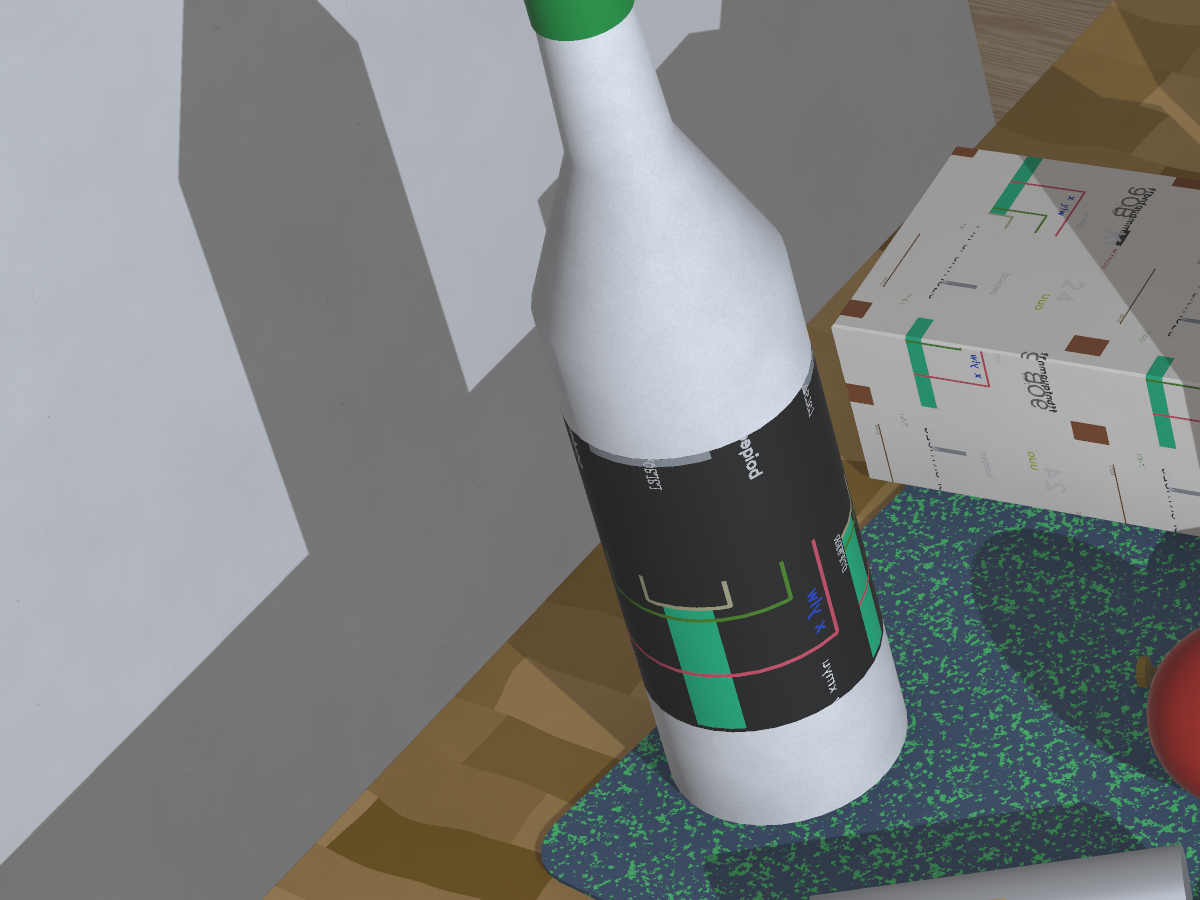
What is the depth value of the spot at (1138, 850)?
Answer:
154 centimeters
What is the depth value of the spot at (532, 249)?
Answer:
192 centimeters
What is the depth value of the spot at (633, 429)?
Answer:
152 centimeters
What is the depth value of the spot at (1195, 722)?
Answer:
154 centimeters
What is the depth value of the spot at (744, 611)?
Answer:
156 centimeters
What is the depth value of the spot at (1082, 331)?
Answer:
166 centimeters
Judging from the image, how far is the spot at (744, 611) from the spot at (532, 249)?
Answer:
39 centimeters
